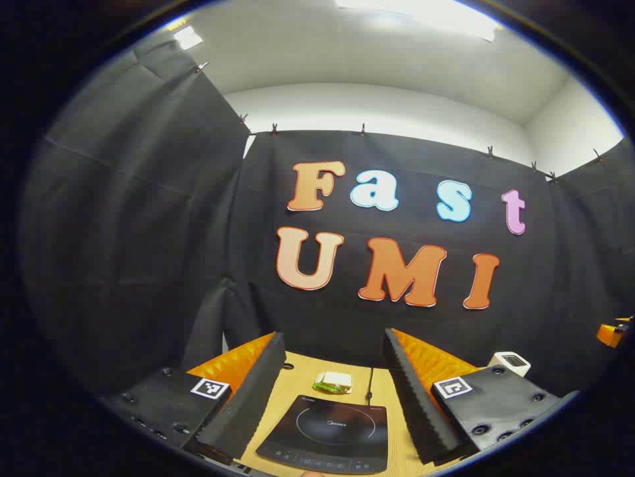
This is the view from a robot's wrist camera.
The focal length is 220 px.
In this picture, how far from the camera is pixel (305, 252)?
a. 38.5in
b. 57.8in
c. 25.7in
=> a. 38.5in
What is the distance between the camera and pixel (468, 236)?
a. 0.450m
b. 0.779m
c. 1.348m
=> b. 0.779m
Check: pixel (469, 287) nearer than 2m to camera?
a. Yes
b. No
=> a. Yes
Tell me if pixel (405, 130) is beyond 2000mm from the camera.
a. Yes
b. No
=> b. No
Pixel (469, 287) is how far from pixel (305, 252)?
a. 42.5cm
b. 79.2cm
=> b. 79.2cm
